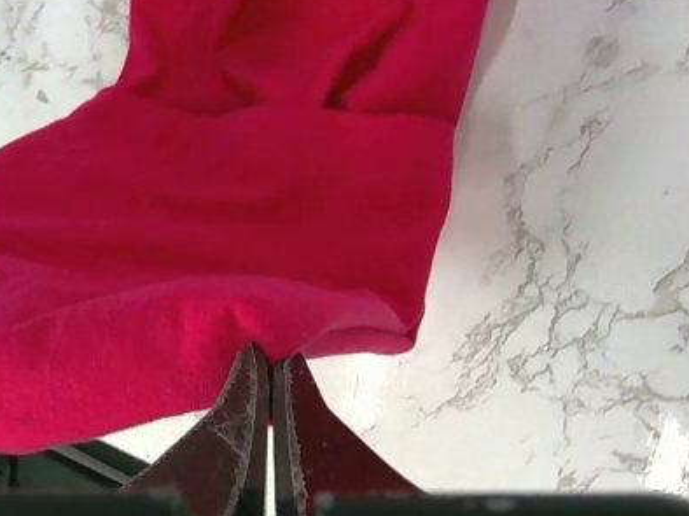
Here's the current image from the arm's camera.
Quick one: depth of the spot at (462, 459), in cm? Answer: 34.4 centimeters
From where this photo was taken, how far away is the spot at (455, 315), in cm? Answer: 33.5 centimeters
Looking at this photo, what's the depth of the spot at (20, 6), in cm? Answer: 41.5 centimeters
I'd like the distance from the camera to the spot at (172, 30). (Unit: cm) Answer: 35.9 centimeters
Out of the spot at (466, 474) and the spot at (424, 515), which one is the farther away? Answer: the spot at (466, 474)
